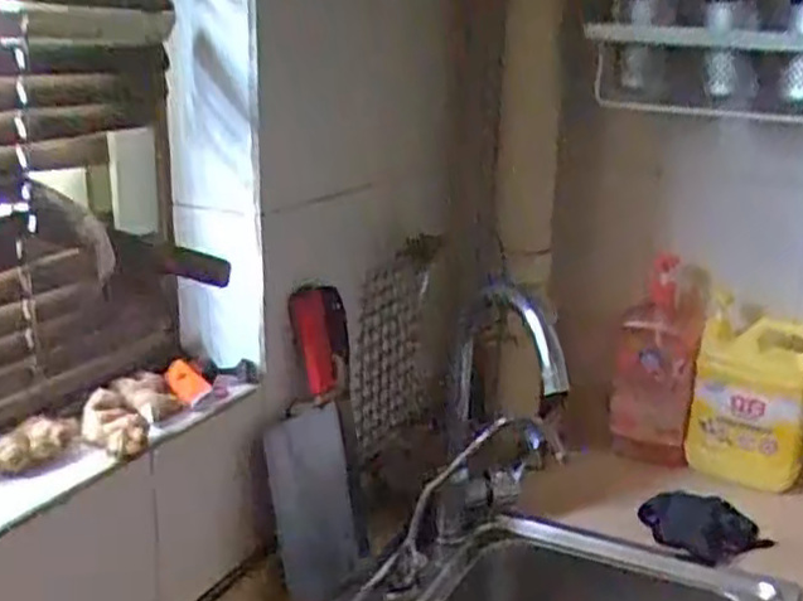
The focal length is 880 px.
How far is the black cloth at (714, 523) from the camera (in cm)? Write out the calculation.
Endpoints: (651, 496), (766, 548)
Physical span ≈ 14.8 cm
Span in pixels = √((766 − 651)² + (548 − 496)²) = 126 px
Distance from the camera = focal length × physical span / span in pixels = 880 × 14.8 / 126 = 103.4 cm
